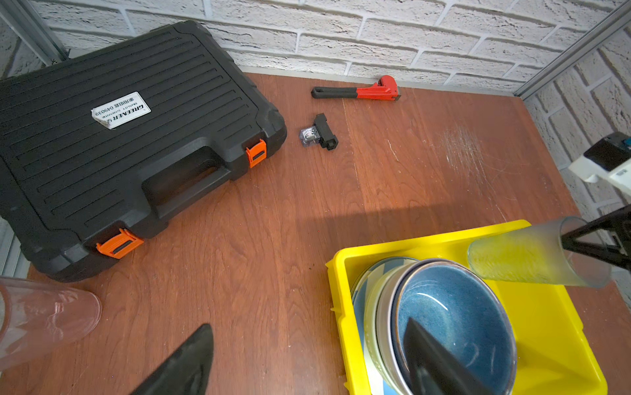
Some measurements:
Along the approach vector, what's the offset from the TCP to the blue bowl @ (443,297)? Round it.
Approximately 6 in.
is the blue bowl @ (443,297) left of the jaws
No.
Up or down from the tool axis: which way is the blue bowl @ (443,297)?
Down.
